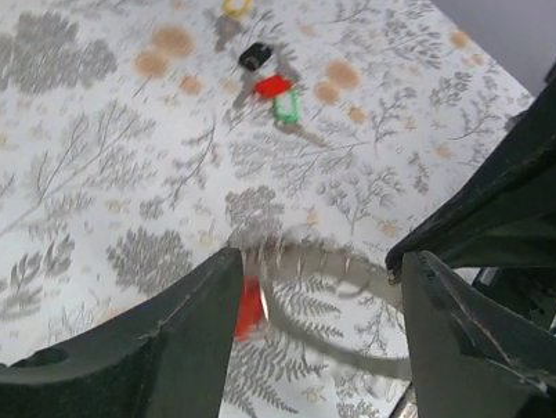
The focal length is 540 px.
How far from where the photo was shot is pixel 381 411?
411mm

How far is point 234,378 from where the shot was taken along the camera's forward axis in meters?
0.39

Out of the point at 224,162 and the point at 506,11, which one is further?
the point at 506,11

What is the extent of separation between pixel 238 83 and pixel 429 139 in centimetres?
21.8

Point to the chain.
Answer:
(329, 270)

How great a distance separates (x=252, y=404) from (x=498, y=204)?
0.835ft

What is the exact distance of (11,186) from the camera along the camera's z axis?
40.0 centimetres

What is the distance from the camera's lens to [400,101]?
595 mm

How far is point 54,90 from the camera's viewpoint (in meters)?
0.45

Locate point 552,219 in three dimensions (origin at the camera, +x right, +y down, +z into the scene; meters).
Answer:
(0.108, 0.004, 0.203)

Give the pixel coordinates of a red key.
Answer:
(251,306)

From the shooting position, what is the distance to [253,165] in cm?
48.1

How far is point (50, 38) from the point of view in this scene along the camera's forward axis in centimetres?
47.4

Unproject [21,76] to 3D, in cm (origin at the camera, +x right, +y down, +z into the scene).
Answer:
(-20.4, -10.6, 44.6)

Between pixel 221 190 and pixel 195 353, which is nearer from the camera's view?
pixel 195 353

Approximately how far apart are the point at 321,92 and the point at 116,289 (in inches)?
11.47

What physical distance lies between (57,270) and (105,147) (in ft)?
0.36

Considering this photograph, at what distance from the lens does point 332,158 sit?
51.8cm

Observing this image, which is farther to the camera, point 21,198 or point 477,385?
point 21,198
